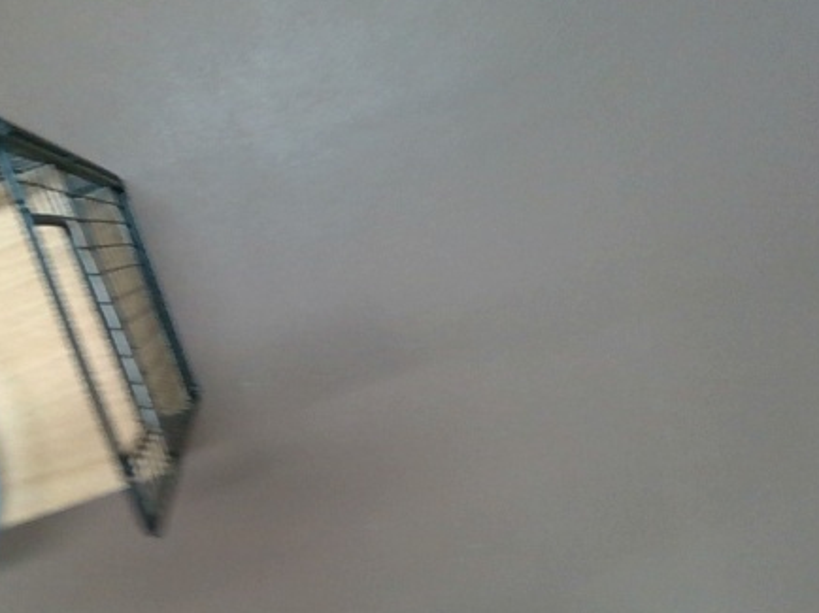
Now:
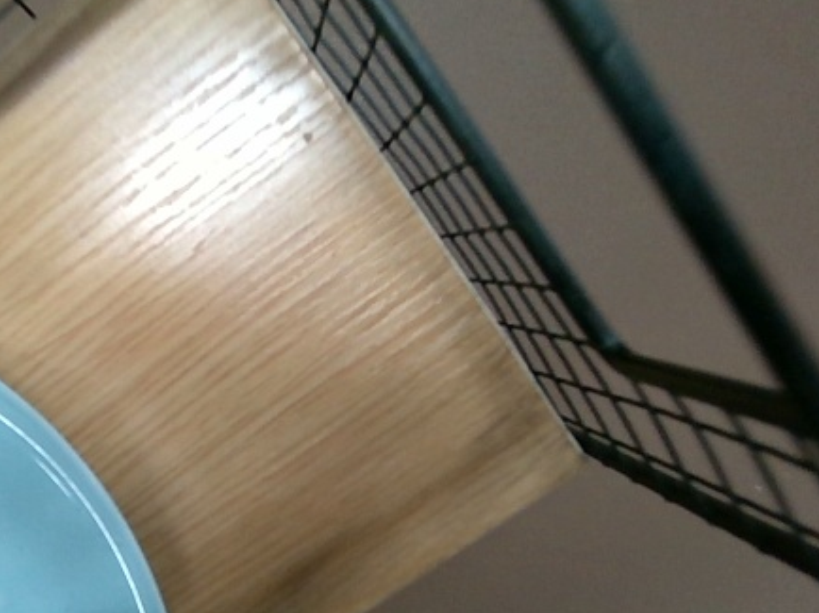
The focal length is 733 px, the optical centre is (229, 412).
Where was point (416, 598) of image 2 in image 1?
[149, 535]
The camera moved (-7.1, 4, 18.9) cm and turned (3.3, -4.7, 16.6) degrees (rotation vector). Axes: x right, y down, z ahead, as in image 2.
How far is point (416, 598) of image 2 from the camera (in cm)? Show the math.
Same point in image 1: (149, 535)
Lens distortion: small
With the camera's turn undone = (149, 535) rotated by (-3.3, 4.7, -16.6) degrees = (253, 587)
Shift in x = 253 - 416 = -163 px
Pixels from centre = 253 - 229 = 24 px
Depth = (focal length * move right - pixels from centre * move ahead) / shift = (733 * (-7.1) - 24 * 18.9) / (-163) = (-5204.3 - 453.6) / (-163) = -5657.9 / (-163) = 34.7 cm
